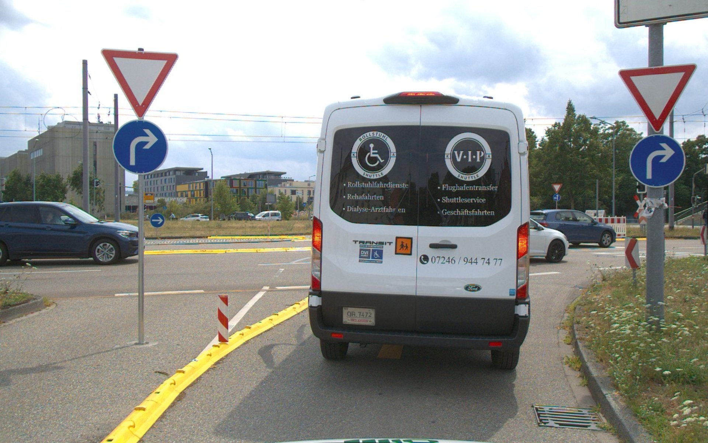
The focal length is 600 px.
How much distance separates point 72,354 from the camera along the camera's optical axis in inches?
248

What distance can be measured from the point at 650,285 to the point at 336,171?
718cm

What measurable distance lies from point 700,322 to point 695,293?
7.28 ft

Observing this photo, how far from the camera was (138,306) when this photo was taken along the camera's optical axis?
30.5 ft

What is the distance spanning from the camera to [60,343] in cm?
667

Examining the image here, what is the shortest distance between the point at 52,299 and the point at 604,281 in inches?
386

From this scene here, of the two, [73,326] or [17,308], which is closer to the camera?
[73,326]

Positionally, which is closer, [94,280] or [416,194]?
[416,194]

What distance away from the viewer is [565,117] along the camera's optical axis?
61.4 metres

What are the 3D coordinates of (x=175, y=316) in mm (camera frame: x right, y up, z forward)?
(-2620, -1340, 8480)

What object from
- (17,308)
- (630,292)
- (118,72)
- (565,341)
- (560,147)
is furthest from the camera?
(560,147)

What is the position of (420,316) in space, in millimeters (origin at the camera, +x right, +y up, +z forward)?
(521, -808, 5115)

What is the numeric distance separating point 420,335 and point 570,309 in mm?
5122

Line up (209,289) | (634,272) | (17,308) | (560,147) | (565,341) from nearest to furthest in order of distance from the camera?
(565,341)
(17,308)
(209,289)
(634,272)
(560,147)

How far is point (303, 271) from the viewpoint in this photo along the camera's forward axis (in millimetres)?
14356

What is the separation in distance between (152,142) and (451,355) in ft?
13.3

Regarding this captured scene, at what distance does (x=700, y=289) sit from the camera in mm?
9821

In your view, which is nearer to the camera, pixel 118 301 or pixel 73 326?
pixel 73 326

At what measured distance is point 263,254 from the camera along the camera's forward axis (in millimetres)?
18746

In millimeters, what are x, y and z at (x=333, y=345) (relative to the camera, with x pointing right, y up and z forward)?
(-226, -1040, 5112)

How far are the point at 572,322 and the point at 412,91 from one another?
14.2ft

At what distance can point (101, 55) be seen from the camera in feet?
20.7

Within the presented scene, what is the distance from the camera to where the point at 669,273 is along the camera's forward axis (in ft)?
38.2
